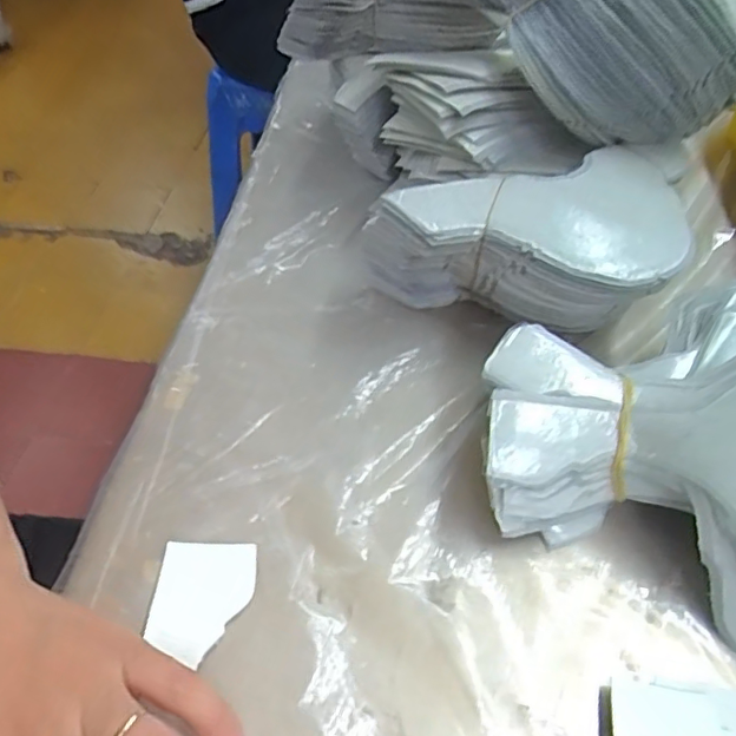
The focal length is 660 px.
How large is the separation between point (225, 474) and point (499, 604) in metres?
0.136

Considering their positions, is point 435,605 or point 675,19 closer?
point 435,605

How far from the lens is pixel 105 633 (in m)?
0.235

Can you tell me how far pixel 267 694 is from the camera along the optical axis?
244mm

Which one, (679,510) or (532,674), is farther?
(679,510)

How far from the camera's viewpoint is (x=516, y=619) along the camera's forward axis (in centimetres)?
26.2

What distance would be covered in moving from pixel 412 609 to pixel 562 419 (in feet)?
0.322

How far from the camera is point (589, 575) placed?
0.275 meters

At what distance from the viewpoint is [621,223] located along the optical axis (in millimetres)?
315

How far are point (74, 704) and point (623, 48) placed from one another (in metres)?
0.361

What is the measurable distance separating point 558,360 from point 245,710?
7.31 inches

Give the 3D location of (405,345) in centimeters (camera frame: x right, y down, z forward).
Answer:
(2.1, -1.3, 36.4)

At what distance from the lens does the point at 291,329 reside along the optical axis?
0.373 metres

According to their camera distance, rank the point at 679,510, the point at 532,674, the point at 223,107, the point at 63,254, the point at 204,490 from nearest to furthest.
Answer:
the point at 532,674, the point at 679,510, the point at 204,490, the point at 223,107, the point at 63,254

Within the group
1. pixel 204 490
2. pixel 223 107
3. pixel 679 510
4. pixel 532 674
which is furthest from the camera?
pixel 223 107

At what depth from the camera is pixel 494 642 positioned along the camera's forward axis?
0.836 feet

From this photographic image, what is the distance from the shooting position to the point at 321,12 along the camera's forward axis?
0.416m

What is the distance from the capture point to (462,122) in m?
0.350

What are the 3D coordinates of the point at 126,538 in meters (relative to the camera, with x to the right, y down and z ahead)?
(-0.106, 0.075, 0.290)

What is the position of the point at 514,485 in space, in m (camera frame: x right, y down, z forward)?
(0.060, 0.048, 0.264)

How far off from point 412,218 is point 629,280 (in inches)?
4.11

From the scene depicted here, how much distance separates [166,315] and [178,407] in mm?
1272

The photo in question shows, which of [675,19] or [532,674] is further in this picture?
[675,19]
